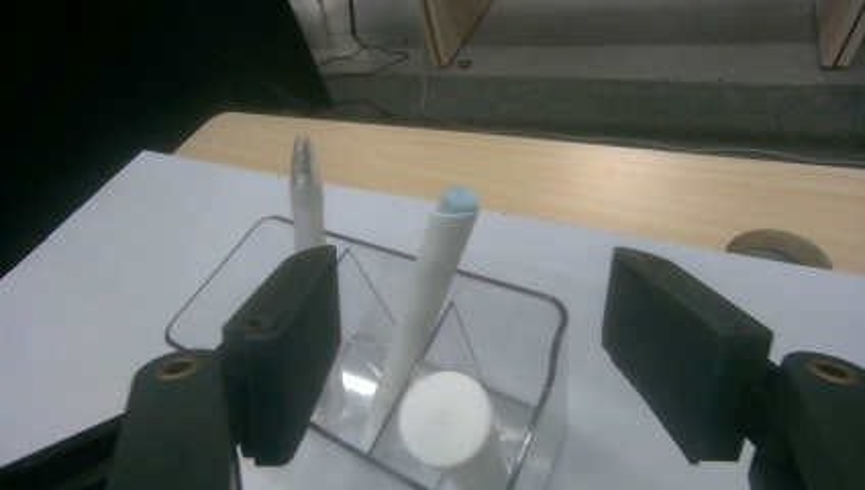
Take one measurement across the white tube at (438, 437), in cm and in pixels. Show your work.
Real span ~ 2.5 cm
Endpoints: (407, 445), (494, 425)
Span in pixels = sqrt((494 - 407)**2 + (445 - 425)**2) = 89 px
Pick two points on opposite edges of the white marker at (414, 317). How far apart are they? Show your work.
Real span ~ 1.4 cm
Endpoints: (397, 311), (436, 325)
Span in pixels = sqrt((436 - 397)**2 + (325 - 311)**2) = 41 px
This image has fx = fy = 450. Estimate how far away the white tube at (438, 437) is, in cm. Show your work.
Depth = focal length * real span / span in pixels = 450 * 2.5 / 89 = 12.6 cm
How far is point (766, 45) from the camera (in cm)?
137.9
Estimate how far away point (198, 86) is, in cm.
120.9
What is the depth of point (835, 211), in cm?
26.2
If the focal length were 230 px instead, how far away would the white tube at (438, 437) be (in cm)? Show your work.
Depth = focal length * real span / span in pixels = 230 * 2.5 / 89 = 6.5 cm
